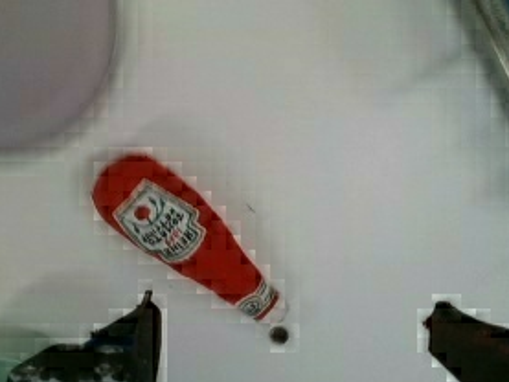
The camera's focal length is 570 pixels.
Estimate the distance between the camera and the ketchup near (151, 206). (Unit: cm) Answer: 43.9
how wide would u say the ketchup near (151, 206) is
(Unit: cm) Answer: 5.5
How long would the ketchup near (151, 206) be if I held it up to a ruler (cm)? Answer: 19.0
